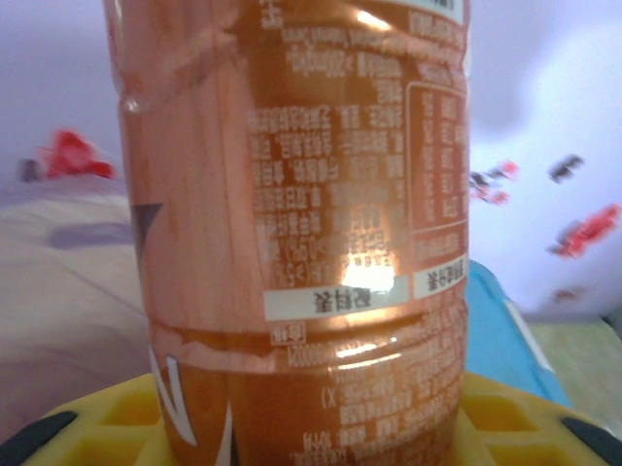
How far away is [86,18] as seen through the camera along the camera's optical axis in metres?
0.293

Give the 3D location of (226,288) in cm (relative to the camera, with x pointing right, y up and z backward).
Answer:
(-1.2, -0.8, -5.3)

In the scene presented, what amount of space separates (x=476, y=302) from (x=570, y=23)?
0.319 m

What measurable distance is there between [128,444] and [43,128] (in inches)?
14.98

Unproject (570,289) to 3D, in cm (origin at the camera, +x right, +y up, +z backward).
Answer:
(50.1, -11.0, -72.9)

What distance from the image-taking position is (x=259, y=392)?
0.175ft

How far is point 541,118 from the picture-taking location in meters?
0.435

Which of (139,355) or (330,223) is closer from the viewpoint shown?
(330,223)

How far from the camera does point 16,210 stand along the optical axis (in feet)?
0.889

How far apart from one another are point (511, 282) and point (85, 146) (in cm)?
67.6

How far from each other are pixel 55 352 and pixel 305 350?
42.0cm

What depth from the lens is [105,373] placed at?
17.00 inches

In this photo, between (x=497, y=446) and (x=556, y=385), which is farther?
(x=556, y=385)

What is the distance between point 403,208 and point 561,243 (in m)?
0.684

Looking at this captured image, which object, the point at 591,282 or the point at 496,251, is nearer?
the point at 496,251

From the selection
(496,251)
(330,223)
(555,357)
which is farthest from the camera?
(555,357)

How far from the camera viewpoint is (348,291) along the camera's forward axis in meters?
0.053

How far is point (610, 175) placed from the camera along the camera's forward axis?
52.2 cm

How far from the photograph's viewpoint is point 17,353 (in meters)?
0.338

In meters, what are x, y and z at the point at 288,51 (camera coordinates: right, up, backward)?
(-0.003, 0.023, -0.048)

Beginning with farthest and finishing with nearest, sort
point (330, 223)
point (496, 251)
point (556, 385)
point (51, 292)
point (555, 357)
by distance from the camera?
point (555, 357)
point (496, 251)
point (556, 385)
point (51, 292)
point (330, 223)

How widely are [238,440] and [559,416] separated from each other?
0.177 feet

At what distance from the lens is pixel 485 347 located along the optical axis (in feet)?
1.450
